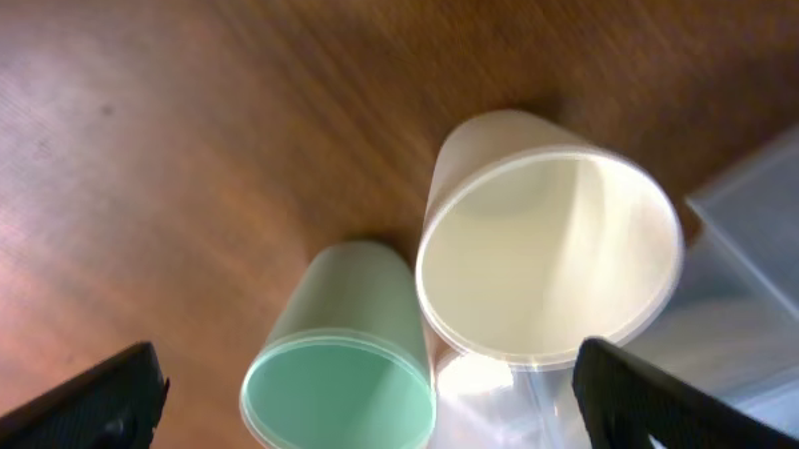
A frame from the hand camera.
What is the separation between the fingertips and the container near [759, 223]?
A: 41.5cm
B: 82.3cm
C: 10.6cm
D: 21.0cm
-> D
How far from the camera would you say the cream cup near [546, 255] is?
A: 32.8cm
B: 107.0cm
C: 18.1cm
D: 59.2cm
-> C
aligned with the cream cup near [546, 255] within 4cm?
A: Yes
B: No
-> B
camera to the mint green cup near [339, 371] distance pls
A: 10.9cm
B: 42.4cm
C: 21.5cm
-> C
Homework: in the wrist camera image, how far above or below the gripper axis is the mint green cup near [339, 371]?
A: 9.4cm up
B: 9.4cm down
-> B
